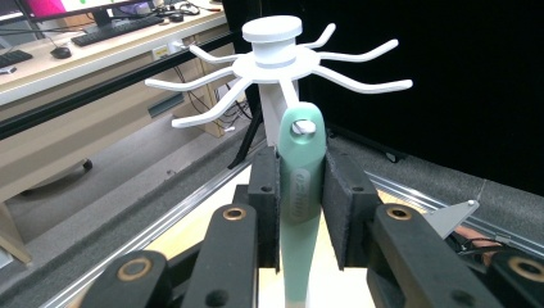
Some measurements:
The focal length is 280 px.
Which one is deeper in the image, point column 406, row 144 or the long desk at column 77, row 71? Tell me briefly. Point column 406, row 144 is farther.
what is distance of the keyboard at column 118, row 30 to the camera
Answer in feet. Tell me briefly. It's about 4.7 ft away.
Estimate the camera's range to the spatula at column 299, row 193. Answer in feet. Tell me briefly. 0.4 ft from the camera.
Say how far point column 406, row 144 is from the keyboard at column 118, row 30. Answer in feet. Tell me briefly. I get 5.3 ft.
